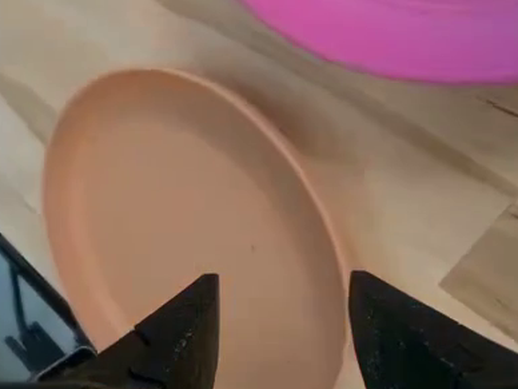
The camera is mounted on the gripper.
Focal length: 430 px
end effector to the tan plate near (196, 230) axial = 4 inches.
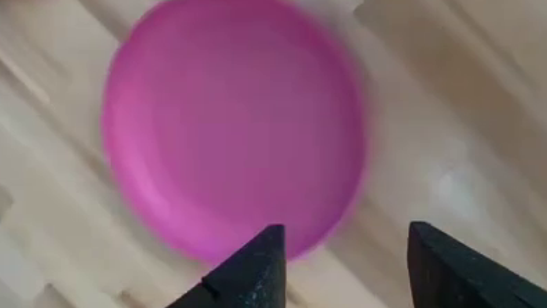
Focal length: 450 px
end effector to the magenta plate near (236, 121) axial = 9 inches.
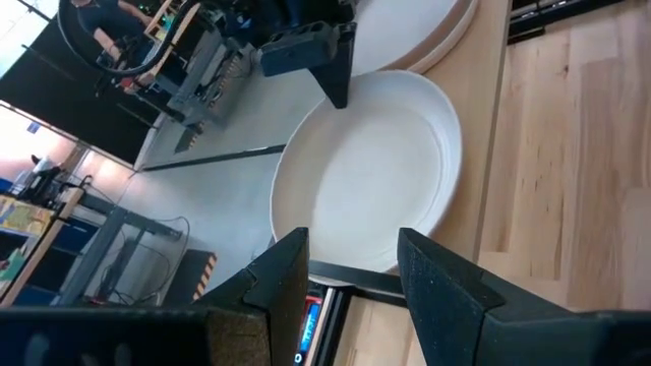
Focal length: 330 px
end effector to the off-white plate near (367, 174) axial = 8 inches.
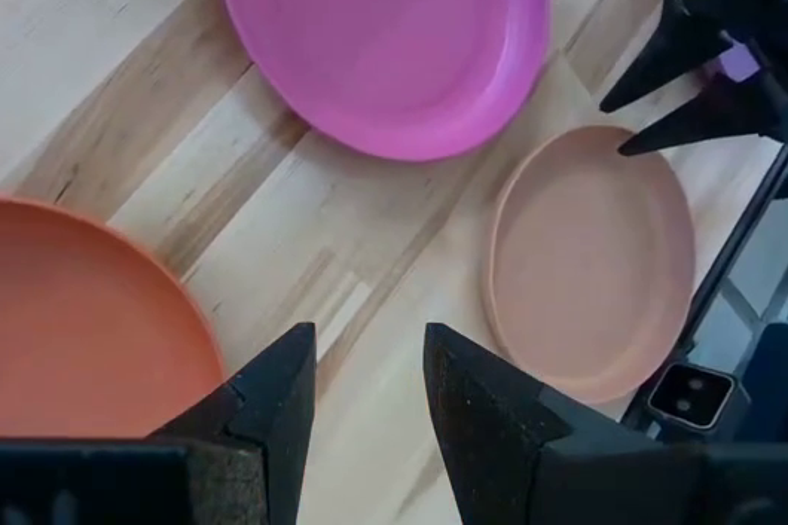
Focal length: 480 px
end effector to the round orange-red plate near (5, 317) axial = 4 inches.
